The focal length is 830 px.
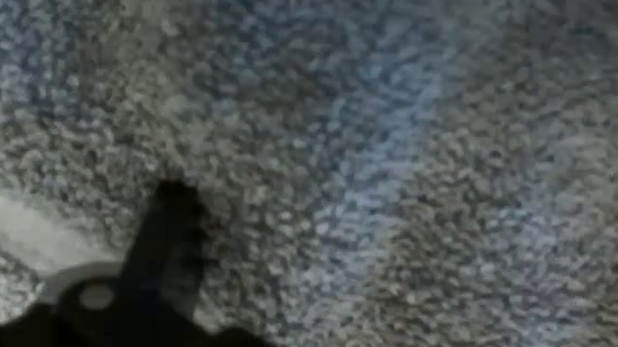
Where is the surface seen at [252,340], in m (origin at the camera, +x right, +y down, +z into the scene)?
(-0.006, 0.019, 0.096)

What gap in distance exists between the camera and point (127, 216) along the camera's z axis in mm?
155

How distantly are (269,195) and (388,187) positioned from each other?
0.070ft

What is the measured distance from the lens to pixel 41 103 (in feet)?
0.47

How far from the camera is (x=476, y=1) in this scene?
13.3cm

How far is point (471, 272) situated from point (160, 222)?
5.9 cm

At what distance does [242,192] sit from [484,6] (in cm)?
5.3

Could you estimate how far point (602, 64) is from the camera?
0.14m

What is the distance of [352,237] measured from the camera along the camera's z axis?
15.4 cm

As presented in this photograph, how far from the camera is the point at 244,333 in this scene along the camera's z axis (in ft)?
0.32

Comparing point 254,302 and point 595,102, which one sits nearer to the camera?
point 595,102

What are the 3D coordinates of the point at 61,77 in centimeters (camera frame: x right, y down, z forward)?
(-4.3, -1.7, 14.3)

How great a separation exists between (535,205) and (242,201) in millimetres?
52

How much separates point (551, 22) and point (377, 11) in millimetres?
28

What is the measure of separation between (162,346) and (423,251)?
0.221ft

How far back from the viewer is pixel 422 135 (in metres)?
0.14

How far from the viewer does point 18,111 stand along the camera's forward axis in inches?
5.73

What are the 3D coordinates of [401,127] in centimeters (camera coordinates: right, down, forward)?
(1.6, -0.8, 14.3)

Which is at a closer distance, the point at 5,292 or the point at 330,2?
the point at 330,2

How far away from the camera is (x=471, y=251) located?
154mm
